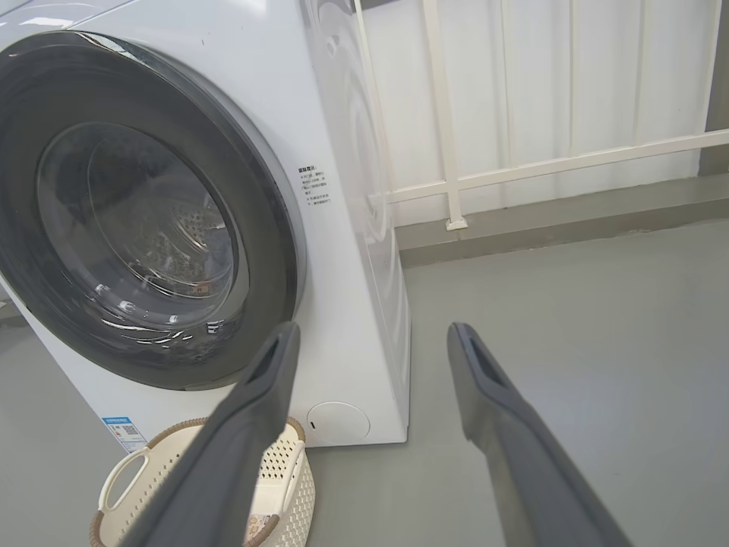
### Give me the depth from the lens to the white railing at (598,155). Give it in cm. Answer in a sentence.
Along the camera's viewing axis, the white railing at (598,155) is 110.6 cm out.

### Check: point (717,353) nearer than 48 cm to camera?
no

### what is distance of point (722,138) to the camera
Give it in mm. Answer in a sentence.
Point (722,138) sits 1061 mm from the camera.

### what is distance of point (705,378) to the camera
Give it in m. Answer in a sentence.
From the viewpoint of this photo, point (705,378) is 0.597 m away.

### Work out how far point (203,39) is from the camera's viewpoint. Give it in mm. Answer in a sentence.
The range from the camera to point (203,39) is 367 mm.

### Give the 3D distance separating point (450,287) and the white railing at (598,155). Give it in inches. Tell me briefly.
Straight-line distance, point (450,287) to the white railing at (598,155): 23.5 in.

